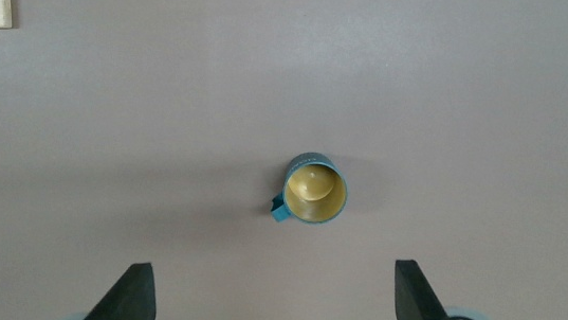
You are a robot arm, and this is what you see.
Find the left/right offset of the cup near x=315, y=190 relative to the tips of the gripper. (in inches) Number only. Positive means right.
1.4
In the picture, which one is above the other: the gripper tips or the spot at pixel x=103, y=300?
The gripper tips
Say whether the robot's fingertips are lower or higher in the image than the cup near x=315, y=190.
Lower
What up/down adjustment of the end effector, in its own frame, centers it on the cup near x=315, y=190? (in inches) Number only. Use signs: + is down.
3.7
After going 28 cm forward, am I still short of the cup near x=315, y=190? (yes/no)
Yes
